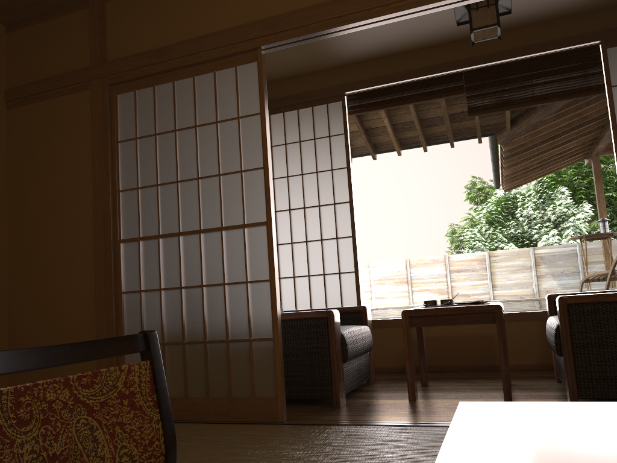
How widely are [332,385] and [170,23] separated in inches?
87.7

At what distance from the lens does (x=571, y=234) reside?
12924 mm

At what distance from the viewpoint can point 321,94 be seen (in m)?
4.50

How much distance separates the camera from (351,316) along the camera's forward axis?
3.67 meters

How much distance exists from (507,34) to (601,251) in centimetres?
641

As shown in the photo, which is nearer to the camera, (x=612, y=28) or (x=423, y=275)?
(x=612, y=28)

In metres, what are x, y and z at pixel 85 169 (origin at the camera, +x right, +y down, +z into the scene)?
(-1.33, -0.43, 3.18)

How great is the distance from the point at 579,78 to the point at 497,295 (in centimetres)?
630

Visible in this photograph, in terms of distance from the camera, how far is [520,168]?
7358 mm

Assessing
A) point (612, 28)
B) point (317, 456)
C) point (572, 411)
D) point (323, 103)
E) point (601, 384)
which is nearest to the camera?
point (572, 411)

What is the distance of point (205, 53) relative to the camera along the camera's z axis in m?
2.94

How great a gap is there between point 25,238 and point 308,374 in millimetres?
1934

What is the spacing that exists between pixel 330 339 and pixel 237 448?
2.92 ft

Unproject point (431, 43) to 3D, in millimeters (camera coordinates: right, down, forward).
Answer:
(956, -1539, 4144)

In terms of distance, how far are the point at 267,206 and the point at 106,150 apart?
1.09 metres

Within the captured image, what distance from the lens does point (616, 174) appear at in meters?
14.6

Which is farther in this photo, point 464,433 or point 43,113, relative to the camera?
point 43,113

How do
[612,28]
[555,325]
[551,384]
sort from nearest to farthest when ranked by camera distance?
1. [555,325]
2. [551,384]
3. [612,28]

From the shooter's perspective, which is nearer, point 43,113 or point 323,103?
point 43,113

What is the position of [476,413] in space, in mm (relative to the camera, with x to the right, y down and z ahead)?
(314, 320, 1001)

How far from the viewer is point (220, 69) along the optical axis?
294 centimetres

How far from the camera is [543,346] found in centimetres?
377

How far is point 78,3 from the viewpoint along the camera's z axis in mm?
3291
